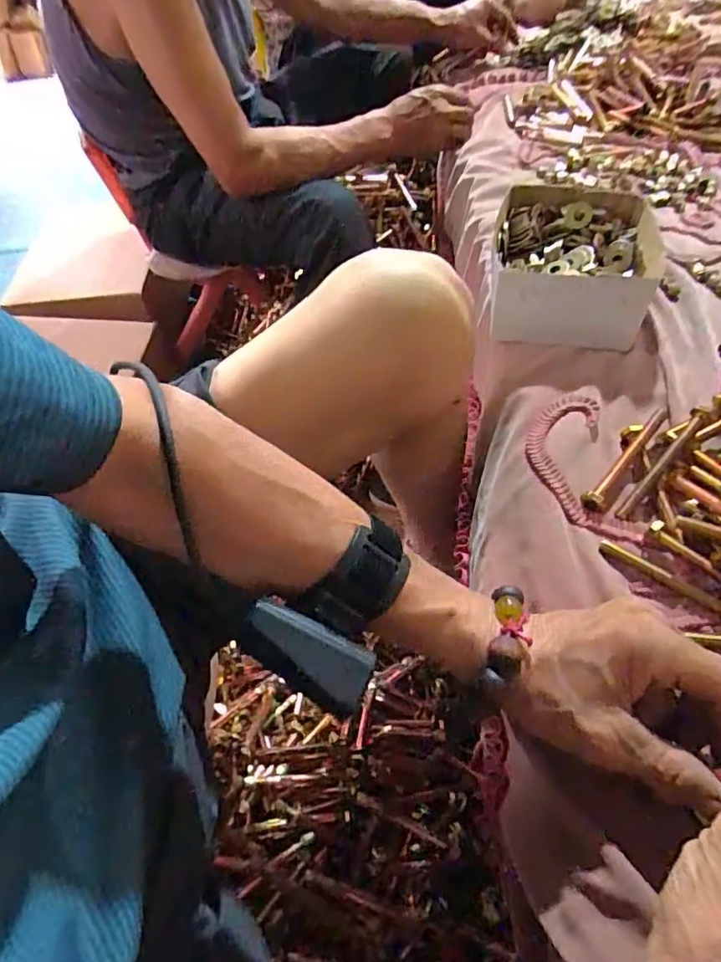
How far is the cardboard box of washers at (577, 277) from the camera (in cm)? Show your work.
Edge pixels: (492, 267), (663, 267)
Real span: about 16.4 cm
Span in pixels = 663 - 492 = 171 px
Focal length: about 570 px
Distance from the camera = focal length * real span / span in pixels = 570 * 16.4 / 171 = 54.7 cm
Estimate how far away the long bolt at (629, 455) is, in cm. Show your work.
Edge pixels: (666, 411), (585, 508)
Real span: about 9.4 cm
Span in pixels = sqrt((666 - 585)^2 + (508 - 411)^2) = 126 px
Distance from the camera = focal length * real span / span in pixels = 570 * 9.4 / 126 = 42.5 cm
